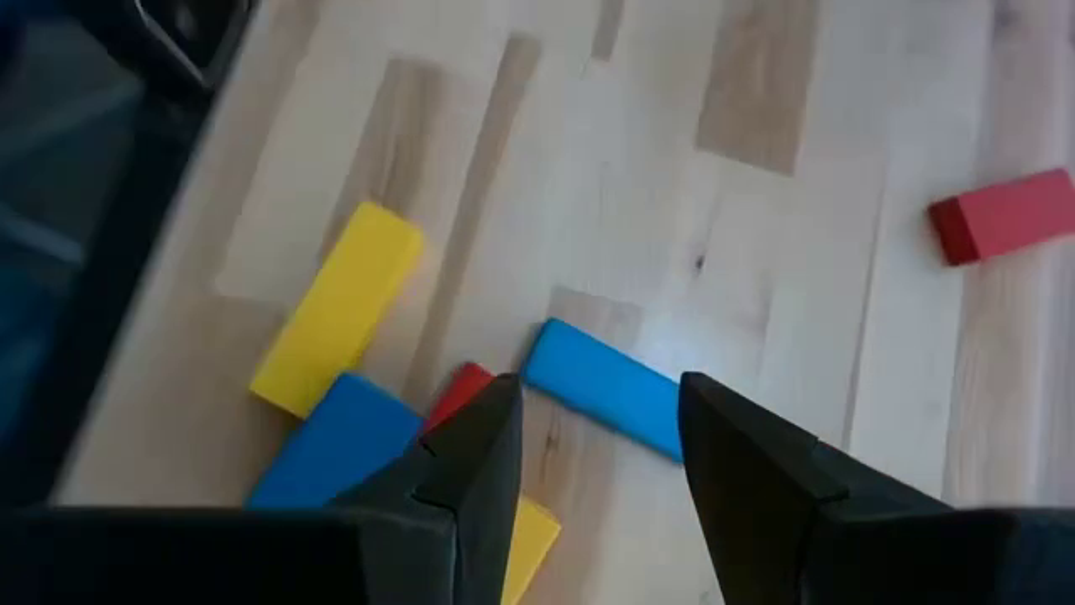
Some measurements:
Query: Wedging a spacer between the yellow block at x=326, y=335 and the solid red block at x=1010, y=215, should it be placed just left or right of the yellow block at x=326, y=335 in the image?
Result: right
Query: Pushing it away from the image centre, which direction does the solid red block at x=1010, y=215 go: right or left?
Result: right
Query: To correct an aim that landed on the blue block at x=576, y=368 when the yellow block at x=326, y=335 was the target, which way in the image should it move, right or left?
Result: left
